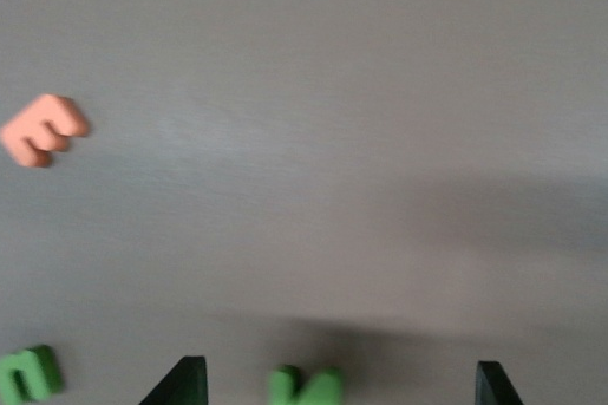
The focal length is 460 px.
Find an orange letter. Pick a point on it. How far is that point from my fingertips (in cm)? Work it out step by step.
Where the fingertips would meet: pixel (342, 382), depth ≈ 16.4 cm
Orange letter: pixel (45, 130), depth ≈ 20.0 cm
Forward = object depth - fingertip depth = 20.0 - 16.4 = 3.6 cm
Right of the fingertips ≈ -13.4 cm
Down from the fingertips ≈ -9.7 cm
Total distance = √(forward² + right² + down²) = √(3.6² + (-13.4)² + (-9.7)²) = 16.9 cm
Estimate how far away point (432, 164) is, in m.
0.196
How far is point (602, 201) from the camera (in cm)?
19.3
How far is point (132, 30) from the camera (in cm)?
20.2
